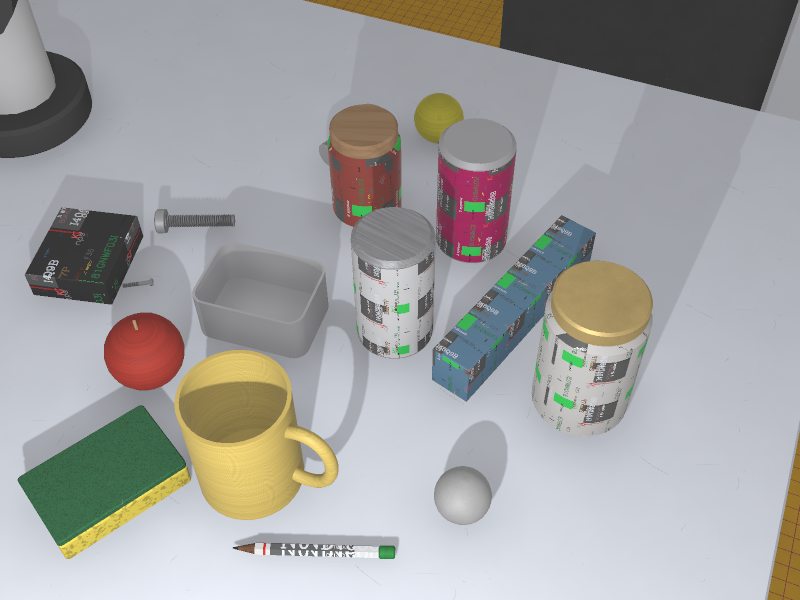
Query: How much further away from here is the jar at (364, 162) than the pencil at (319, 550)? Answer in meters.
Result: 0.151
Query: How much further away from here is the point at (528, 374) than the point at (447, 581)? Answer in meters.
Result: 0.116
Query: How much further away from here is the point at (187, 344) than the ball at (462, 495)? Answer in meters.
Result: 0.140
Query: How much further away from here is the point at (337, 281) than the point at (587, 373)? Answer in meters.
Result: 0.178
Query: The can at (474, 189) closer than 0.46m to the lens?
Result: no
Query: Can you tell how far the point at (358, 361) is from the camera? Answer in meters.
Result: 0.827
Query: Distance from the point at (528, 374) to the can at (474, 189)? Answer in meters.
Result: 0.162
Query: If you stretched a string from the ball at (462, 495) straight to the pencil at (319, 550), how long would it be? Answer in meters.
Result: 0.111
